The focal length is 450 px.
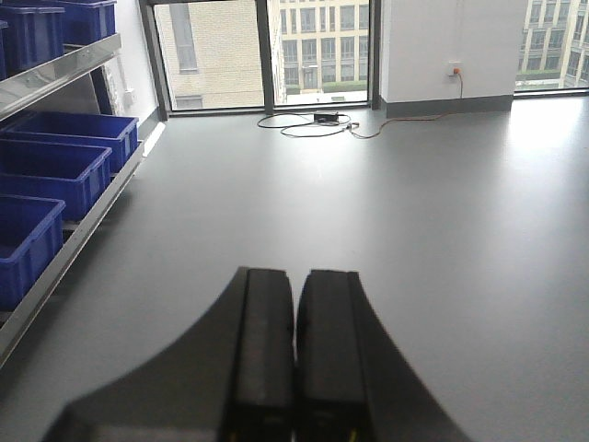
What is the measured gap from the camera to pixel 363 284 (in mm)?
1544

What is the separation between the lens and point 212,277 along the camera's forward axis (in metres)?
1.625

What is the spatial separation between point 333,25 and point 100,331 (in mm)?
2571

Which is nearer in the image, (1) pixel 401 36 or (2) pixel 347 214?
(2) pixel 347 214

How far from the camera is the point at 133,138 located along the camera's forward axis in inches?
87.55

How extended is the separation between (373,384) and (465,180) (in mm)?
2272

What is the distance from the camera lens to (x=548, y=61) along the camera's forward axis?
10.565ft

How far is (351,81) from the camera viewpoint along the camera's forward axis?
10.913ft

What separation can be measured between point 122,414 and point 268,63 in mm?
3363

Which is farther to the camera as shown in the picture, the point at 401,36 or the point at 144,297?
the point at 401,36

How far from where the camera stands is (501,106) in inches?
121.93

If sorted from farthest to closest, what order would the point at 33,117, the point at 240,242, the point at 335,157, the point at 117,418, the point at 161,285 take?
the point at 335,157 > the point at 33,117 > the point at 240,242 > the point at 161,285 > the point at 117,418

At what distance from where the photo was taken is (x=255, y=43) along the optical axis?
10.691 feet

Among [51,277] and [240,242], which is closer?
[51,277]

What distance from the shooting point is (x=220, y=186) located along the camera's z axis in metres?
2.328

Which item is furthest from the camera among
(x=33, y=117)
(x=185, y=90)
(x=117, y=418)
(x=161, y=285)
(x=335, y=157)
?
(x=185, y=90)

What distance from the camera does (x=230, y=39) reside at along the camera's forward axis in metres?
3.260

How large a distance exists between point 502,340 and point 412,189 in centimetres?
97.5

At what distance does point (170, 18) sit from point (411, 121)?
1822 millimetres

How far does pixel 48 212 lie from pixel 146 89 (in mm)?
1899

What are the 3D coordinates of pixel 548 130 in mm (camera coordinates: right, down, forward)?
(1550, -416, 2711)

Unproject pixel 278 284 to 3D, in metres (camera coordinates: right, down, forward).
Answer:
(-0.002, 0.021, 0.116)

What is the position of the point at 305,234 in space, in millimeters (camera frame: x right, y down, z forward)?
(81, 137, 1848)
